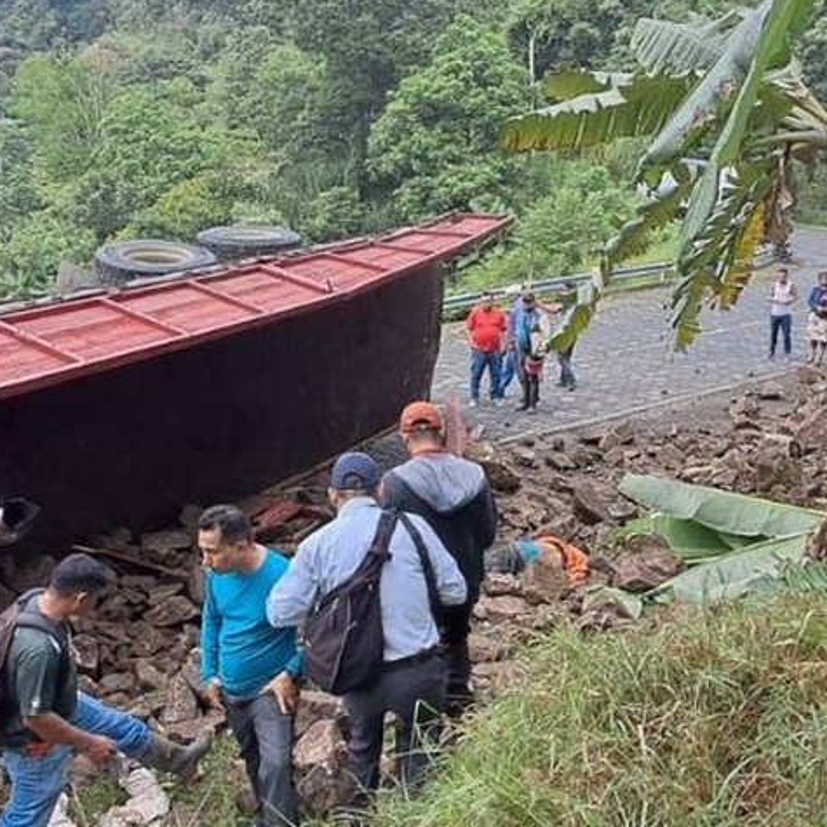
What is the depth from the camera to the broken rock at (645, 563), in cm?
501.2
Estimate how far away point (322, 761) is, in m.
3.592
